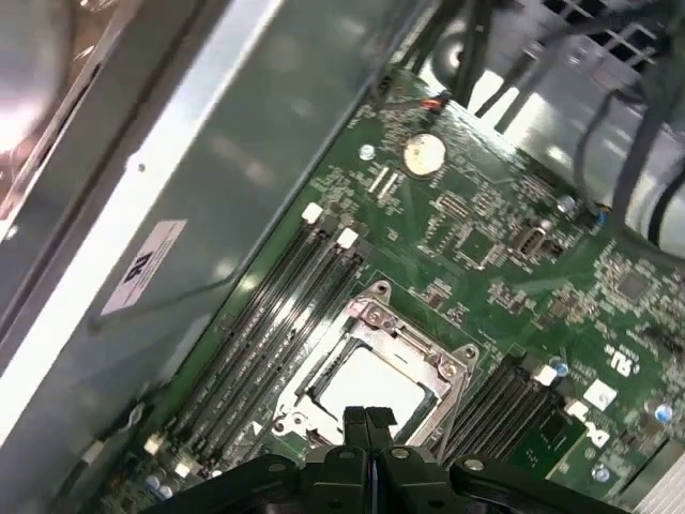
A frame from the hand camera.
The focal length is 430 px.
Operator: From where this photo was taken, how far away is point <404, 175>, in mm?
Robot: about 215 mm
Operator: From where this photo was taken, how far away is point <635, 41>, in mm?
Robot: about 190 mm
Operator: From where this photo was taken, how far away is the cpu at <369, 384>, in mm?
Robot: about 219 mm
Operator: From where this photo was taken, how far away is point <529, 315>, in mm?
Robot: about 217 mm
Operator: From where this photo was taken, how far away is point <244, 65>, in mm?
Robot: about 70 mm
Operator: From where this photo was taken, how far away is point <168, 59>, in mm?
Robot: about 68 mm
